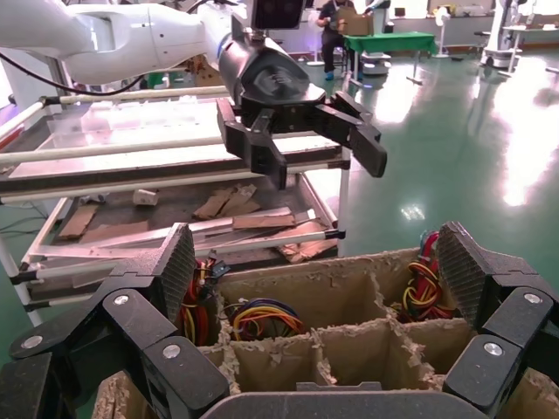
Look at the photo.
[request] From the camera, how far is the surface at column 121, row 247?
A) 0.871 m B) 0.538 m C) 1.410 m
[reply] C) 1.410 m
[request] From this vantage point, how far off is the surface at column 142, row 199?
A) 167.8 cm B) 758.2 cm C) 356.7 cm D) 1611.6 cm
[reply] A) 167.8 cm
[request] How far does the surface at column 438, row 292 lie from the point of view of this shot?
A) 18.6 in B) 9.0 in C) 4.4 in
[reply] A) 18.6 in
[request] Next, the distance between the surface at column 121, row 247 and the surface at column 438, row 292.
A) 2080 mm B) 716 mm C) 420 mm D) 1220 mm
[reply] D) 1220 mm
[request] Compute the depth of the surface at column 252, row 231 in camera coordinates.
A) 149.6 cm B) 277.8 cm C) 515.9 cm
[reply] A) 149.6 cm
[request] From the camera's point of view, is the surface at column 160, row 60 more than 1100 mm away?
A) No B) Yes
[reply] A) No
